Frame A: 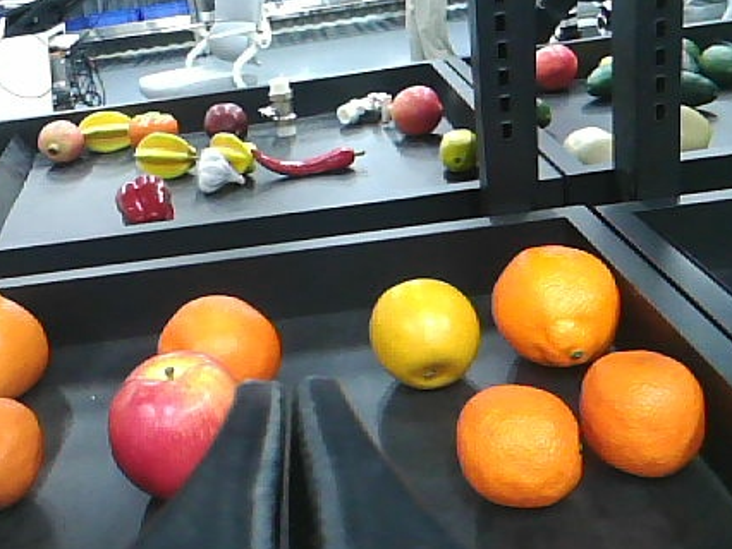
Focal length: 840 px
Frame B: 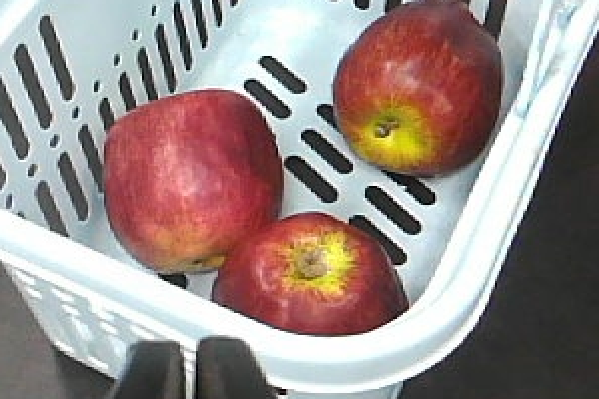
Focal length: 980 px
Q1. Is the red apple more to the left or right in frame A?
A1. left

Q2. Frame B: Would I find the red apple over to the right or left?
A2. right

